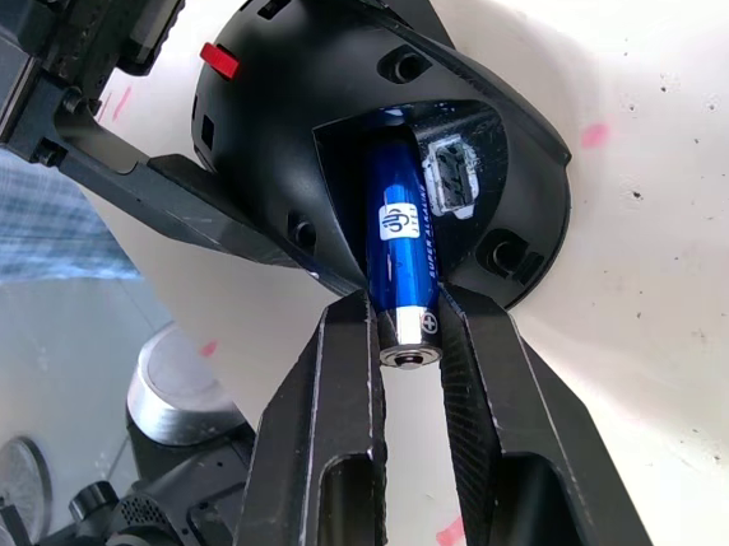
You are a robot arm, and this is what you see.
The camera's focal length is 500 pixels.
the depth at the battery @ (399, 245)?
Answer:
Around 0.102 m
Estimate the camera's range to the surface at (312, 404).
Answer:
Around 0.065 m
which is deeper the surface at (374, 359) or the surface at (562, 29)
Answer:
The surface at (562, 29)
